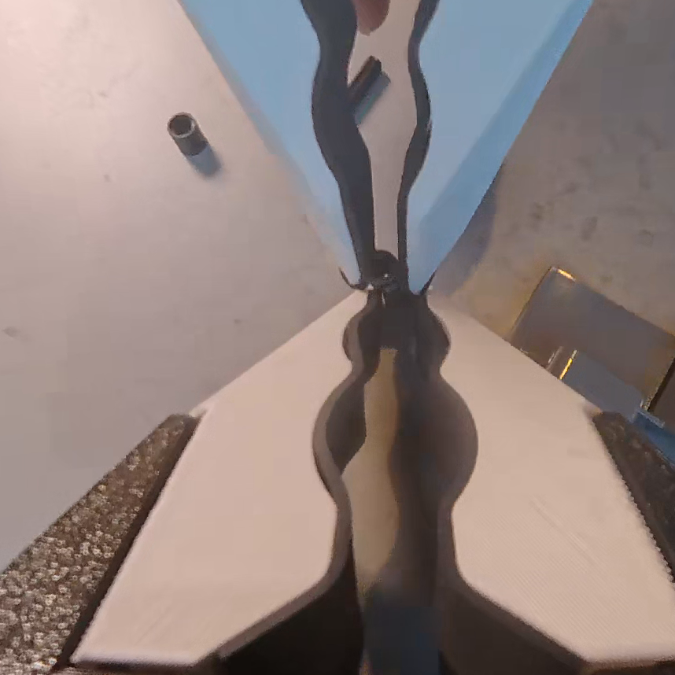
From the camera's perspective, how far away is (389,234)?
0.161 m

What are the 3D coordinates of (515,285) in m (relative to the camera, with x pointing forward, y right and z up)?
(0.153, 0.045, 0.013)

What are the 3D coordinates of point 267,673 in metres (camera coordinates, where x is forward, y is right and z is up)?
(0.067, -0.007, -0.035)

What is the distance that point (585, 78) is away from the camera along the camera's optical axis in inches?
6.54

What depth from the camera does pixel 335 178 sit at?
0.370 ft

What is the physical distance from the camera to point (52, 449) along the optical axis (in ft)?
0.511

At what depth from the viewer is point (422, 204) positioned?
0.112 metres

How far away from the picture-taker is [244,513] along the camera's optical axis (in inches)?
3.19

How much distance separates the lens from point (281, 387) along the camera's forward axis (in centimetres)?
10.4

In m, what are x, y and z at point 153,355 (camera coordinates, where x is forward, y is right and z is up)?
(0.159, -0.043, -0.004)

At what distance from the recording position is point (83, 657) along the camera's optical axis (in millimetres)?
66

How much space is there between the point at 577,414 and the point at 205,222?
110 mm

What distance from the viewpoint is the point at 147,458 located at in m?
0.091
